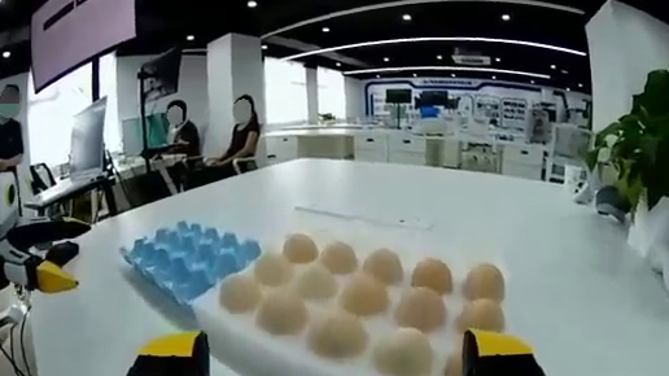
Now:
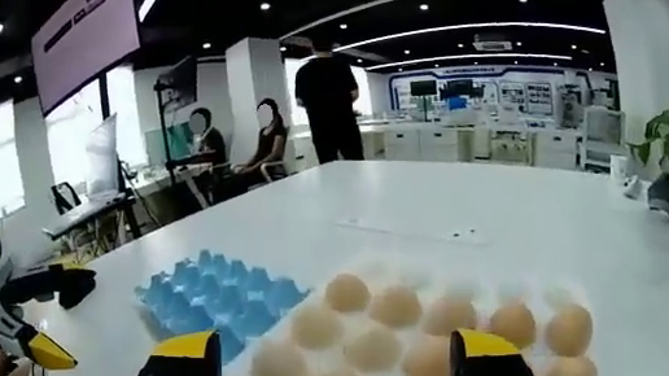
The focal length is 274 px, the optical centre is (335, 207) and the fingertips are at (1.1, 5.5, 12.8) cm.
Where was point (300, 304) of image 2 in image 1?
[262, 256]
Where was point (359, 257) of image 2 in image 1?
[316, 231]
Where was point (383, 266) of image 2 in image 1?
[335, 238]
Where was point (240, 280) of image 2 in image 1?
[213, 241]
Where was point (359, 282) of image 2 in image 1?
[312, 245]
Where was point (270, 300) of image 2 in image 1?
[238, 254]
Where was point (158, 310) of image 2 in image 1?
[142, 262]
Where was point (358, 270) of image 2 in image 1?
[313, 238]
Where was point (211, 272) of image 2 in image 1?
[190, 235]
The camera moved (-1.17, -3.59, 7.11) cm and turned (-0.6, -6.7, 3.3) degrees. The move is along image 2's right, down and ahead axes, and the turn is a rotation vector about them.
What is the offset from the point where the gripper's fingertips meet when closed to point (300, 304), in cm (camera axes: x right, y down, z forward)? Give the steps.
Same point in image 1: (262, 256)
Lens distortion: small
Corrected for the turn = (262, 256) rotated by (0.6, 6.7, -3.3) degrees = (298, 255)
Shift in y = 255 - 304 = -49 px
Pixels from centre = 255 - 207 = 48 px
Depth = (focal length * move down - pixels from centre * move ahead) / shift = (274 * (-3.59) - 48 * 7.11) / (-49) = (-983.66 - 341.28) / (-49) = -1324.94 / (-49) = 27.0 cm
Right of the camera: about -3.6 cm
Down from the camera: about 10.0 cm
Offset = (right, down, depth) - fingertips = (-3.6, 10.0, 27.0) - (1.1, 5.5, 12.8) = (-4.7, 4.5, 14.2) cm
Is that point where the fingertips would close? no
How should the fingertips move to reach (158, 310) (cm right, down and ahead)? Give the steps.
Same point in image 1: (142, 262)
Lens distortion: too large to triangulate
Depth by eye: about 26.1 cm
Right of the camera: about -21.1 cm
Down from the camera: about 12.3 cm
Offset = (right, down, depth) - fingertips = (-21.1, 12.3, 26.1) - (1.1, 5.5, 12.8) = (-22.2, 6.8, 13.3) cm
Is that point where the fingertips would close? no
